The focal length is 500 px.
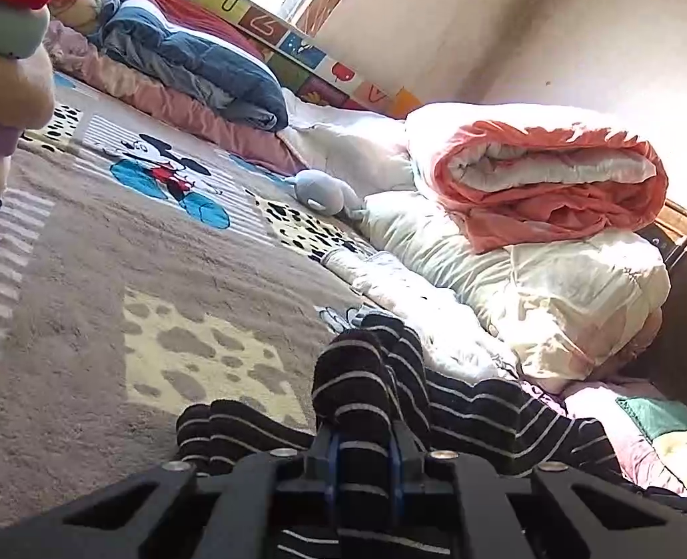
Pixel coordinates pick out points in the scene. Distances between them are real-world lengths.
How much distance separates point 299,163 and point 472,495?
4.180 ft

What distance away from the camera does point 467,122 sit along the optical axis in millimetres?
973

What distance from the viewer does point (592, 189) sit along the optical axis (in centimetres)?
97.3

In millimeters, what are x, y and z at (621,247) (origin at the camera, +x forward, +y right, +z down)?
(905, 567, -75)

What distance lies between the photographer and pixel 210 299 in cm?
43.1

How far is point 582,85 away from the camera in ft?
5.133

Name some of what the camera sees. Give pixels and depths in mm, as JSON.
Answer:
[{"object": "cartoon-print blanket", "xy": [94, 300], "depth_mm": 319}, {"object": "blue quilt", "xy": [201, 67], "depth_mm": 1137}, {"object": "rolled coral duvet", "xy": [547, 180], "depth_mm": 963}, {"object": "small grey plush toy", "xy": [324, 193], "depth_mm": 1090}]

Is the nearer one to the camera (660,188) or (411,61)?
(660,188)

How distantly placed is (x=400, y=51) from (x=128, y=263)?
66.88 inches

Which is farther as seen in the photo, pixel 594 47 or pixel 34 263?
pixel 594 47

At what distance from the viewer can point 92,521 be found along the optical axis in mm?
69

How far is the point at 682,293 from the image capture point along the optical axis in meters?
1.021

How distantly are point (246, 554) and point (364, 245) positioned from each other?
1012mm

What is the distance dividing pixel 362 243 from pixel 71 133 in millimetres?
644

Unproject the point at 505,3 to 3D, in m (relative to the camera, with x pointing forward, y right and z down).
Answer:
(1.846, 0.685, -1.214)

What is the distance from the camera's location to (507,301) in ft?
2.816

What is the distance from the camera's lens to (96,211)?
437 millimetres

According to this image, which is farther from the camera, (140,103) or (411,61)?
(411,61)
